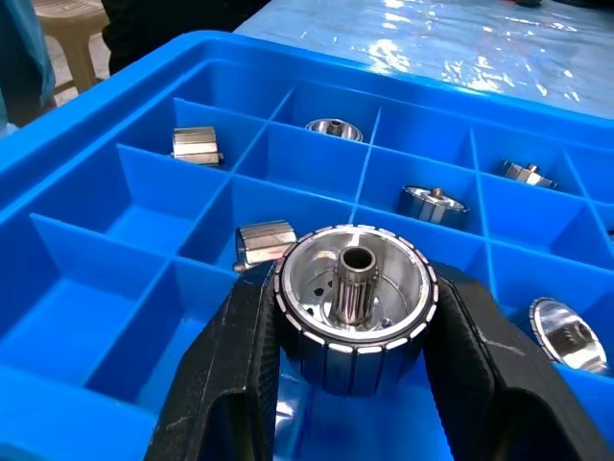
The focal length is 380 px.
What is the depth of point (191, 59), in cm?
22.1
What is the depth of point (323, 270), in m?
0.087
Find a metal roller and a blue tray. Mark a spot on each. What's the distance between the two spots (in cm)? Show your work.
Metal roller: pixel (357, 293), depth ≈ 7.6 cm
Blue tray: pixel (118, 230), depth ≈ 17.4 cm
Offset across the image ≈ 9.7 cm
Depth offset = 17.4 − 7.6 = 9.8 cm
Distance = √(offset across the image² + depth offset²) = √(9.7² + 9.8²) = 13.8 cm
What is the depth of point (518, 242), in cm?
19.9
